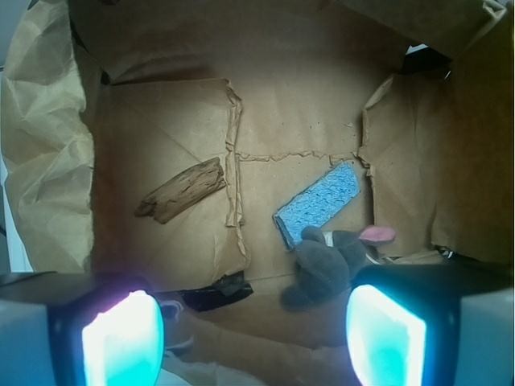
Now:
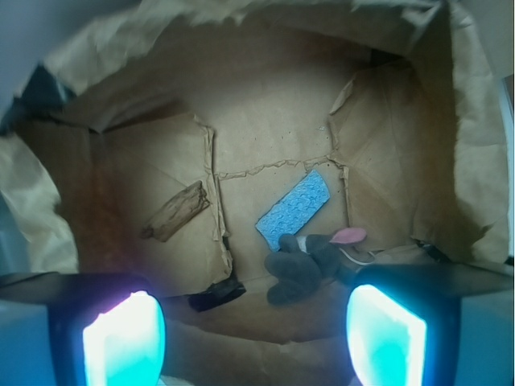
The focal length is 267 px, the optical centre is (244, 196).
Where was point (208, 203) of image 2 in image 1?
[224, 184]
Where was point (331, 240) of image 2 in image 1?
[360, 236]
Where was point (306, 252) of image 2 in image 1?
[333, 248]
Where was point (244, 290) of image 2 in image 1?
[251, 291]
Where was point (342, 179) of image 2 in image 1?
[368, 178]
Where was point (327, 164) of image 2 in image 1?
[352, 161]
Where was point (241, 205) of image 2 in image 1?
[260, 192]
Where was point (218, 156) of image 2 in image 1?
[241, 134]
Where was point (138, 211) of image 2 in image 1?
[136, 182]
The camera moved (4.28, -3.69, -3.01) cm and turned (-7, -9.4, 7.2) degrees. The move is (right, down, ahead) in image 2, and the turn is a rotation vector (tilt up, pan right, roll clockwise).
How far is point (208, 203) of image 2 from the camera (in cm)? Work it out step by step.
In image 1: (224, 184)
Lens distortion: small
With the camera's turn undone = (224, 184) rotated by (7, 9.4, -7.2) degrees = (264, 151)
Disparity in x = 264 − 208 = 56 px
Pixels from centre = 264 − 244 = 20 px
Depth = (focal length × move right − pixels from centre × move ahead) ÷ disparity = (267 × 4.28 − 20 × (-3.01)) ÷ 56 = (1142.76 − (-60.2)) ÷ 56 = 1202.96 ÷ 56 = 21.5 cm
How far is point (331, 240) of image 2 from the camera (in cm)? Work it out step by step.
In image 1: (360, 236)
Lens distortion: small
With the camera's turn undone = (360, 236) rotated by (7, 9.4, -7.2) degrees = (418, 186)
Disparity in x = 418 − 331 = 87 px
Pixels from centre = 418 − 244 = 174 px
Depth = (focal length × move right − pixels from centre × move ahead) ÷ disparity = (267 × 4.28 − 174 × (-3.01)) ÷ 87 = (1142.76 − (-523.74)) ÷ 87 = 1666.5 ÷ 87 = 19.2 cm
